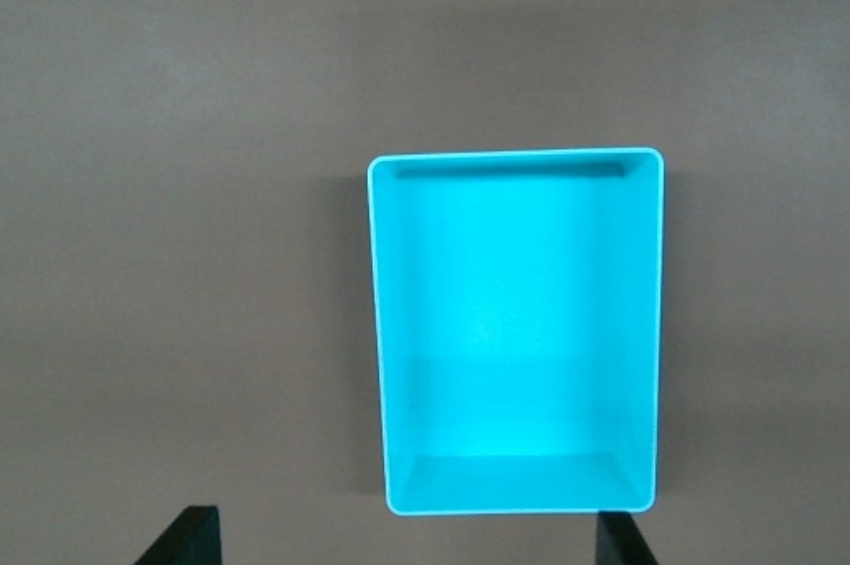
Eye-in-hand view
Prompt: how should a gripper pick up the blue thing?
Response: pinch one of its thin upright walls at the rim and lift slowly so it doesn't tip.

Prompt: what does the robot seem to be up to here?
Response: it's hard to say for sure, but the open gripper may be about to grab or move the empty blue container.

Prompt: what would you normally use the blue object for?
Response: it's normally for holding or sorting small items.

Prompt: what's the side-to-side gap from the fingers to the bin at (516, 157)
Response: right by 6.4 cm

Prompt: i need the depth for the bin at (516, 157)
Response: about 52.8 cm

